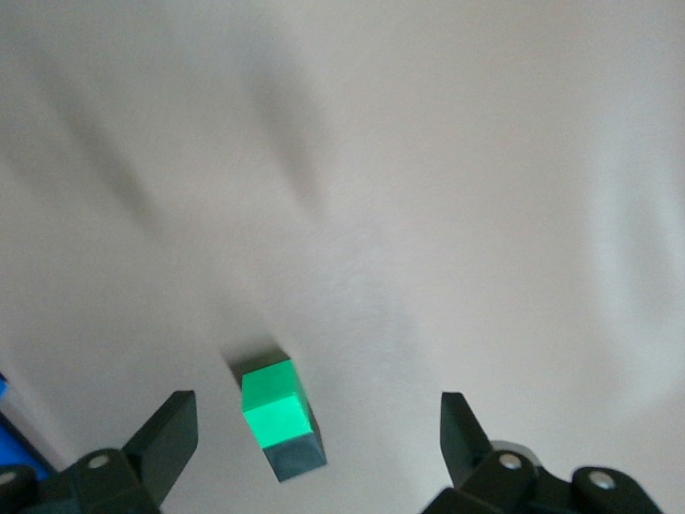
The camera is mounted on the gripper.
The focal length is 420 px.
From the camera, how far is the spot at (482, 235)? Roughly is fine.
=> 26 cm
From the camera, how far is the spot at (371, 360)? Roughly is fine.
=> 28 cm
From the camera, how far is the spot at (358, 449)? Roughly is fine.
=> 31 cm
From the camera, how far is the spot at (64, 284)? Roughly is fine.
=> 23 cm
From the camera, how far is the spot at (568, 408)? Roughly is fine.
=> 33 cm
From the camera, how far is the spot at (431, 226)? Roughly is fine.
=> 25 cm
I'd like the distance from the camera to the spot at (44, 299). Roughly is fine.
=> 23 cm
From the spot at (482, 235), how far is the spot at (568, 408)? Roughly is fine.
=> 18 cm
